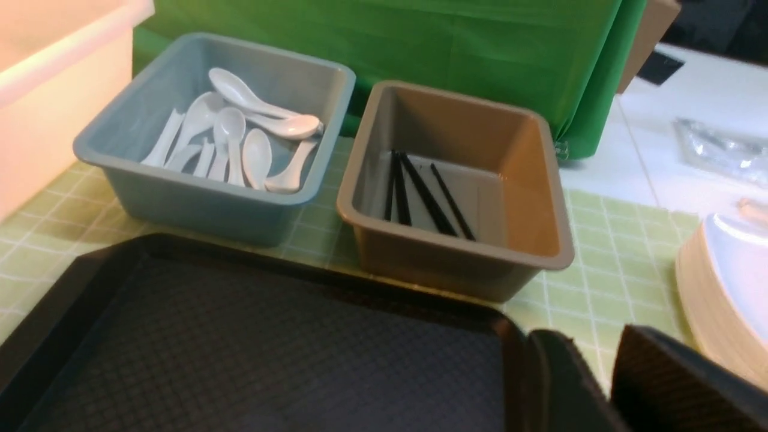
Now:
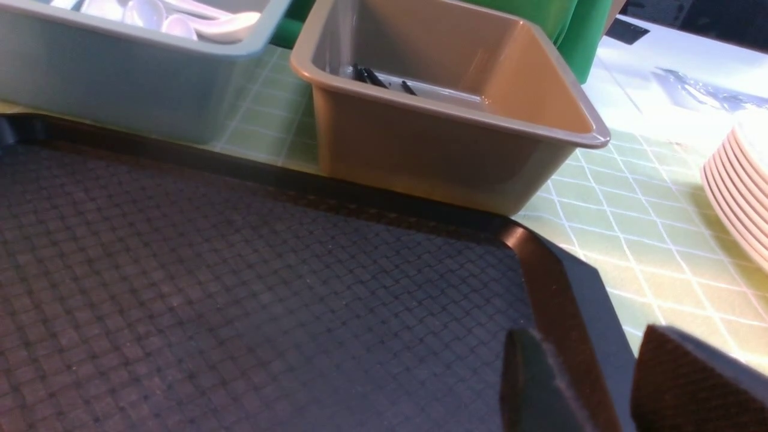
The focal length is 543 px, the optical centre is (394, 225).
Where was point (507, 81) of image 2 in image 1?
[517, 168]
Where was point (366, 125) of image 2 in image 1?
[389, 247]
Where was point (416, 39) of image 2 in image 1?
[443, 130]
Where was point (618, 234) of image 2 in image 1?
[591, 318]
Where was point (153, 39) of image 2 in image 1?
[242, 196]
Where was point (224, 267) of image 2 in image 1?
[288, 358]
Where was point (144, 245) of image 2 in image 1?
[237, 342]
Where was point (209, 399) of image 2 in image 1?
out of view
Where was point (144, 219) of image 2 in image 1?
[236, 319]
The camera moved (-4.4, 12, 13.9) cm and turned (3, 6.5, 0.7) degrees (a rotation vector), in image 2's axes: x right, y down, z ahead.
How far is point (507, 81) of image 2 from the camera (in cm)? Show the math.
Same point in image 1: (517, 168)
Lens distortion: small
Corrected for the turn = (517, 168) rotated by (-3, -6.5, -0.7) degrees = (453, 196)
Parallax in y = 196 - 81 = 115 px
Pixels from centre = 196 - 225 = -29 px
Depth = (focal length × move down - pixels from centre × move ahead) / parallax = (543 × 12 - (-29) × 13.9) / 115 = (6516 - (-403.1)) / 115 = 6919.1 / 115 = 60.2 cm
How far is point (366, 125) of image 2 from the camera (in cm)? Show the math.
Same point in image 1: (389, 247)
Lens distortion: small
Corrected for the turn = (389, 247) rotated by (-3, -6.5, -0.7) degrees = (327, 276)
Parallax in y = 276 - 125 = 151 px
Pixels from centre = 276 - 225 = 51 px
Depth = (focal length × move down - pixels from centre × move ahead) / parallax = (543 × 12 - 51 × 13.9) / 151 = (6516 - 708.9) / 151 = 5807.1 / 151 = 38.5 cm
